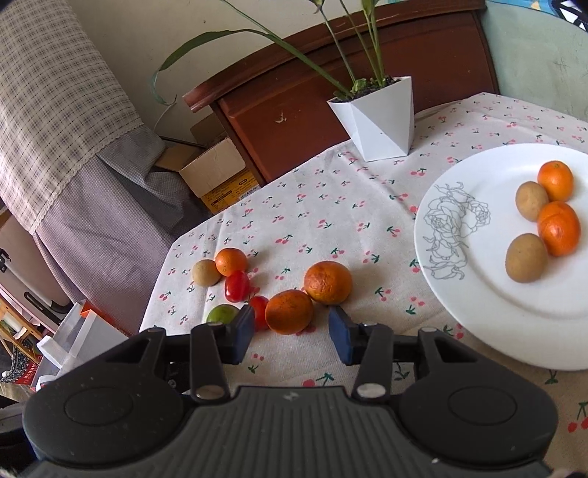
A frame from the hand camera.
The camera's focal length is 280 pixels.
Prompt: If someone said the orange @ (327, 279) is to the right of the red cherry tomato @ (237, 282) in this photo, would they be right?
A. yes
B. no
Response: A.

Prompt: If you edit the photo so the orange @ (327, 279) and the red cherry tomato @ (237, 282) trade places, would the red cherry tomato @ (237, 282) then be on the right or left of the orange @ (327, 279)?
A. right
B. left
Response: A.

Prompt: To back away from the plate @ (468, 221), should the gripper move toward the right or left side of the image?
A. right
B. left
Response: B.

